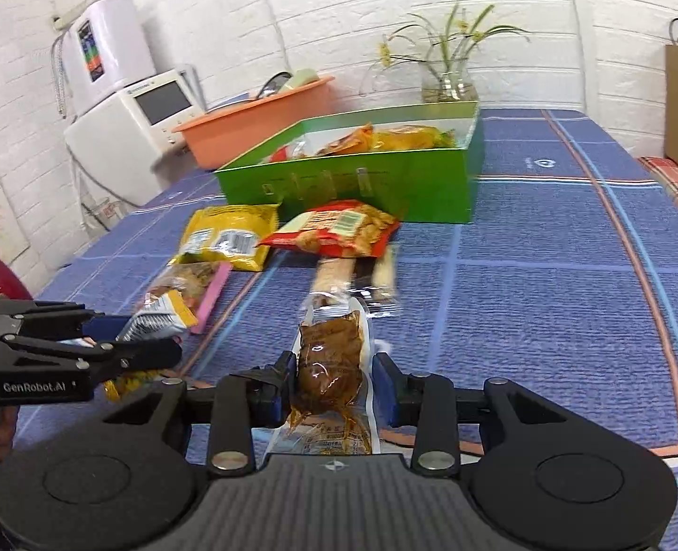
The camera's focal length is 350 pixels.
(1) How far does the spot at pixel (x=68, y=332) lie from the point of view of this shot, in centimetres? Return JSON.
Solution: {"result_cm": 19.7}
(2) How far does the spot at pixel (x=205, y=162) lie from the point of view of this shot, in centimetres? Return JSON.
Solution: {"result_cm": 67.8}
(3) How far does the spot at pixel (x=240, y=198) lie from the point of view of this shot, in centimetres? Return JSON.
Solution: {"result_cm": 38.4}
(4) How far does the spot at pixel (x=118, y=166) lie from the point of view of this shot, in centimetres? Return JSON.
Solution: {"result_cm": 80.1}
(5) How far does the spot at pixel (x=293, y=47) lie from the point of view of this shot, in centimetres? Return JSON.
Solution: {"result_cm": 69.2}
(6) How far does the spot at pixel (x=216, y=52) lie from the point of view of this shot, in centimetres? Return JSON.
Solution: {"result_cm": 74.9}
